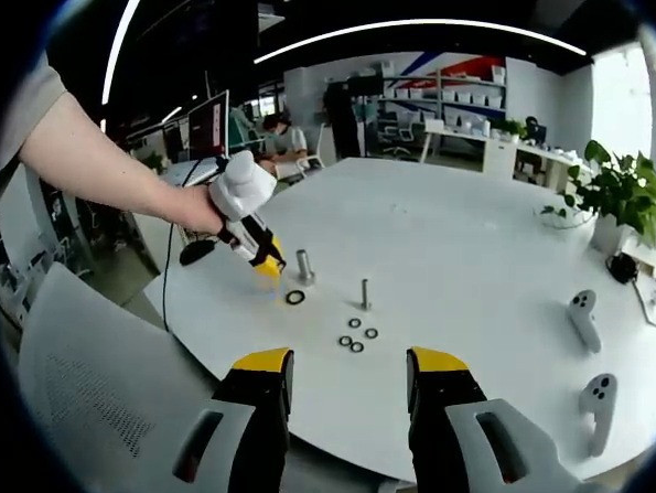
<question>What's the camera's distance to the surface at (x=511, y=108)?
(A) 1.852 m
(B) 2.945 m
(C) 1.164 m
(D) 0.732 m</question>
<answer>(B) 2.945 m</answer>
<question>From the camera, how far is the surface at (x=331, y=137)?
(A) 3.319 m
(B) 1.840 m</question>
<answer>(A) 3.319 m</answer>
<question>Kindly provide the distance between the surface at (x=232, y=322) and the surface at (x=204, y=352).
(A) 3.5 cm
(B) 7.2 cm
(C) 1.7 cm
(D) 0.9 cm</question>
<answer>(B) 7.2 cm</answer>
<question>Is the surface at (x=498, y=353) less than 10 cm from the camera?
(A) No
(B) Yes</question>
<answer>(A) No</answer>
